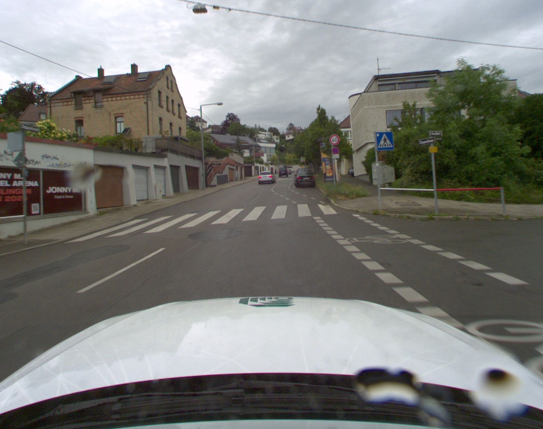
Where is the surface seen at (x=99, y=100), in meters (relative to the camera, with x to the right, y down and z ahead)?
(-18.32, -11.88, 33.48)

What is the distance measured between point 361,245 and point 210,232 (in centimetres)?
434

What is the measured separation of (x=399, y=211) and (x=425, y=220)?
1354 mm

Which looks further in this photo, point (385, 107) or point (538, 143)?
point (385, 107)

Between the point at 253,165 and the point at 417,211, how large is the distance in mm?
62418

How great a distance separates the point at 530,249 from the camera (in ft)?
21.1

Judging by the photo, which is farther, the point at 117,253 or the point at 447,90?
the point at 447,90

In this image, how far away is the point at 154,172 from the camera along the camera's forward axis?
22.8m

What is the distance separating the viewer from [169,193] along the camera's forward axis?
2548cm

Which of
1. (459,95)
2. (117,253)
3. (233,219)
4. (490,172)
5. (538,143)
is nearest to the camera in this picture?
(117,253)

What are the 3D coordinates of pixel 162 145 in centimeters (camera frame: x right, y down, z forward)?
(-864, -536, 2538)

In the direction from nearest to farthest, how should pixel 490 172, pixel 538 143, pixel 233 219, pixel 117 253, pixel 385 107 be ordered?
pixel 117 253, pixel 233 219, pixel 490 172, pixel 538 143, pixel 385 107

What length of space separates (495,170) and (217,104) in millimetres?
25661

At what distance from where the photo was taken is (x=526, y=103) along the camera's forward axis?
19.2 meters

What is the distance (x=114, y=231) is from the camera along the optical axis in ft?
37.5

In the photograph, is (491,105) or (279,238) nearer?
(279,238)

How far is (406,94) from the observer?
2707 centimetres

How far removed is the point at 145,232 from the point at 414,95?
25.0 metres

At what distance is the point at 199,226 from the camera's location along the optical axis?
10880 mm

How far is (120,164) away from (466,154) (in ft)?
61.1

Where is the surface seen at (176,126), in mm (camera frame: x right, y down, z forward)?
(-11993, -10845, 39924)

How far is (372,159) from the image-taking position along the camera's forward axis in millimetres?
26019

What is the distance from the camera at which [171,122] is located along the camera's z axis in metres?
38.7
